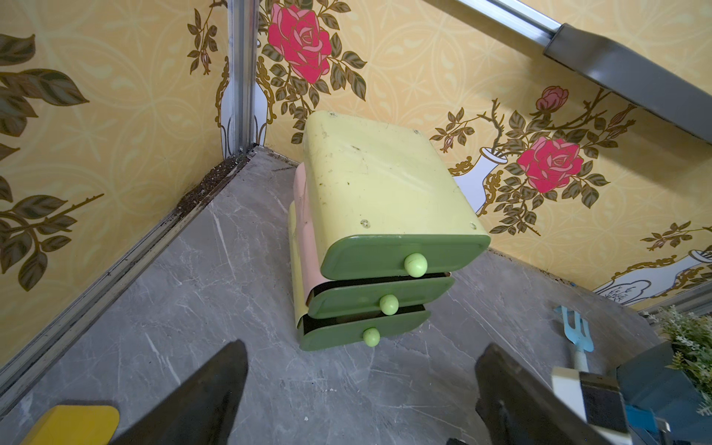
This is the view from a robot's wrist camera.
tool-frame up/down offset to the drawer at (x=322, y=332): down: 7.0 in
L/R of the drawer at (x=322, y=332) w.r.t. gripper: left
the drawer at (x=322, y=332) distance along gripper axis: 6.2 in
